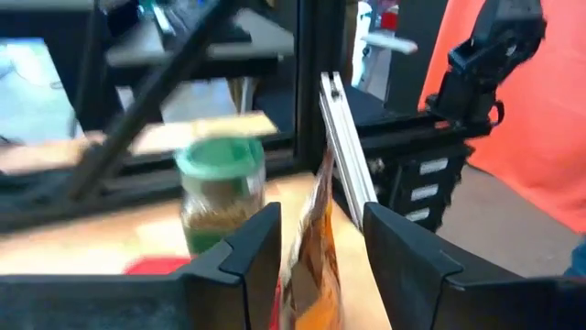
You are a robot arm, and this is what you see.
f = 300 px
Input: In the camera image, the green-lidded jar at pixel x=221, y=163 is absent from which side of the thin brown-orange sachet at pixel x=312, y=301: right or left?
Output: right
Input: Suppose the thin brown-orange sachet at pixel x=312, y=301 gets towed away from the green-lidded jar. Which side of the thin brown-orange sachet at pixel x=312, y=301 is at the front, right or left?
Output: right
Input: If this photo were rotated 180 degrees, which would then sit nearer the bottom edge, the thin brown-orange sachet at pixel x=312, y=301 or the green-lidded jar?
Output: the green-lidded jar
